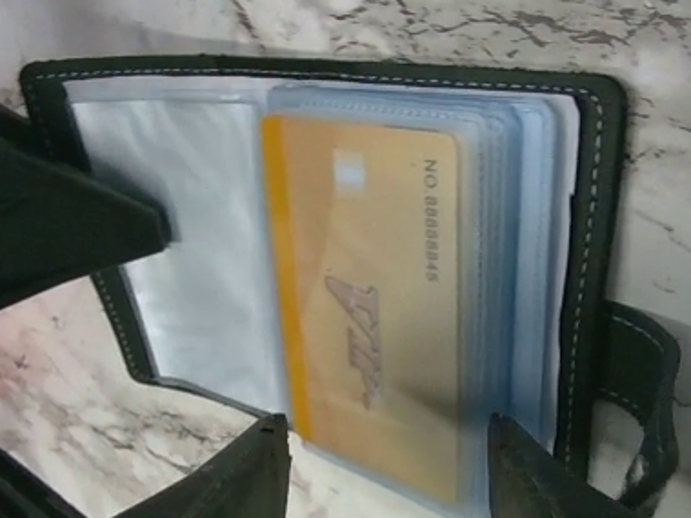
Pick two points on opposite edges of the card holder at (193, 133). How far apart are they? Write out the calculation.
True size ≈ 9.5 cm
Opposite edges: (306, 437), (325, 61)
Size in the image = √((325 − 306)² + (437 − 61)²) = 376 px
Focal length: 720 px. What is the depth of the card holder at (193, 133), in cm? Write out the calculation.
Depth = focal length × true size ÷ size in the image = 720 × 9.5 ÷ 376 = 18.2 cm
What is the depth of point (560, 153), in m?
0.130
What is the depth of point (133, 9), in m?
0.193
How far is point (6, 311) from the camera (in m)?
0.317
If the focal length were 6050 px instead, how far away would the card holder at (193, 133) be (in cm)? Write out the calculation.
Depth = focal length × true size ÷ size in the image = 6050 × 9.5 ÷ 376 = 152.9 cm
